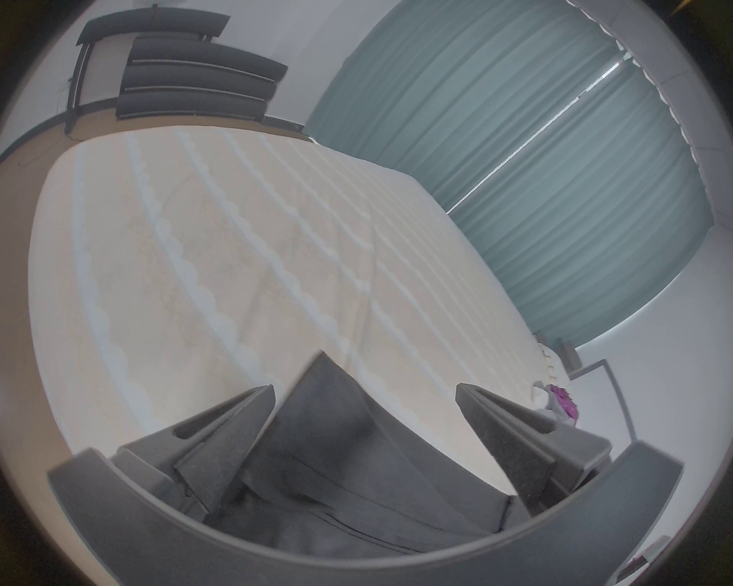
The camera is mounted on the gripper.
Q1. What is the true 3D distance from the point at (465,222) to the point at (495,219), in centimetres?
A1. Approx. 22.9 cm.

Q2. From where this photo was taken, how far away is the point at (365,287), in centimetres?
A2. Approx. 25.4 cm.

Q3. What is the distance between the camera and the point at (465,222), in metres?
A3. Approx. 1.363 m.

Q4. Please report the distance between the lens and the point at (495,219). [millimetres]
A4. Approx. 1254 mm.

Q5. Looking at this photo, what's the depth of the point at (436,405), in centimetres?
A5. Approx. 22.0 cm.

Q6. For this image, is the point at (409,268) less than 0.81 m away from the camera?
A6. Yes.

